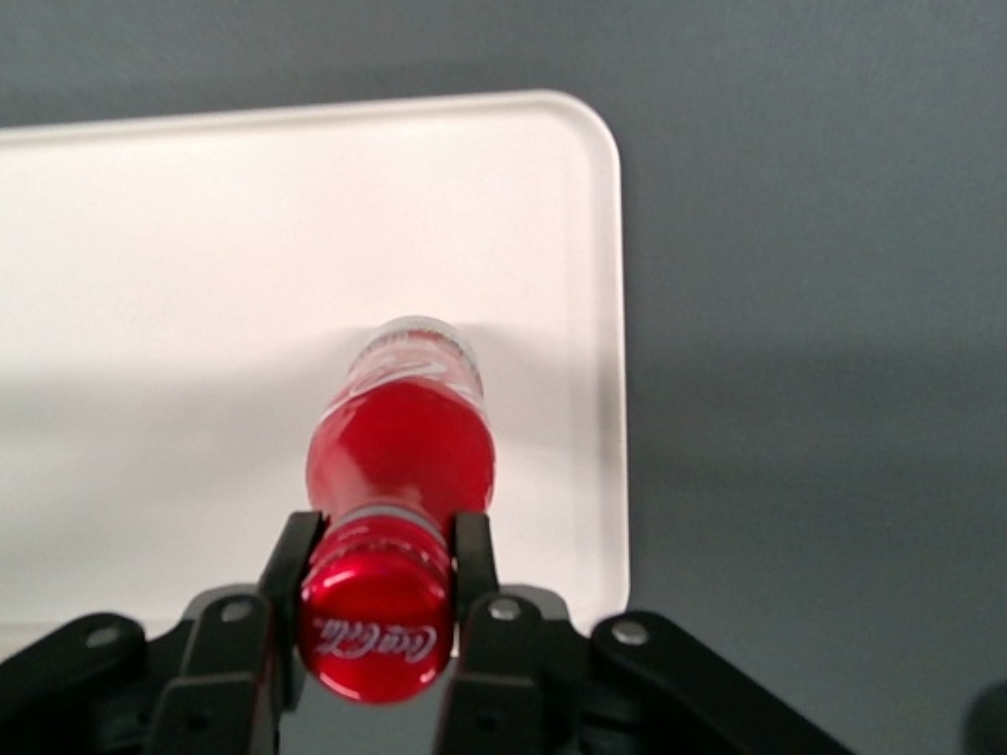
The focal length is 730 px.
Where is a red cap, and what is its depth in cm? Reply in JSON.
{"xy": [375, 612], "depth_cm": 12.6}
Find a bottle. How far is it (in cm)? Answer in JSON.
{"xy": [401, 458], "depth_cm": 17.3}
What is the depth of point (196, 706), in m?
0.080
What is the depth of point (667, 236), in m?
0.335
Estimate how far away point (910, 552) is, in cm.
35.2
